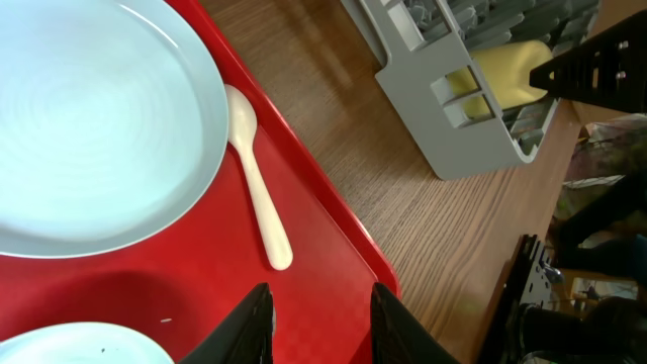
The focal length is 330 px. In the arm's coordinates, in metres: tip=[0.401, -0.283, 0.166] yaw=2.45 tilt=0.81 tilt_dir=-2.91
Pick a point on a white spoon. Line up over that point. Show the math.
White spoon: pixel (241, 110)
Going straight down, the gripper lands at: (195, 259)
Error right in the picture ≈ 0.024 m
Error up in the picture ≈ 0.116 m
Picture right, in the arm's axes = (cos(yaw), sin(yaw)) = (cos(2.45), sin(2.45)) = (-0.770, 0.638)
Picture up, in the arm's axes = (-sin(yaw), cos(yaw)) = (-0.638, -0.770)
Move = error right × picture right + error up × picture up = 0.024 × (-0.770, 0.638) + 0.116 × (-0.638, -0.770) = (-0.092, -0.074) m
Goal = tip + move = (0.401, -0.283) + (-0.092, -0.074) = (0.309, -0.357) m
Distance to move = √((-0.092)² + (-0.074)²) = 0.118 m
Lined up before moving (within 0.02 m)? 0.118 ≥ 0.02, so no
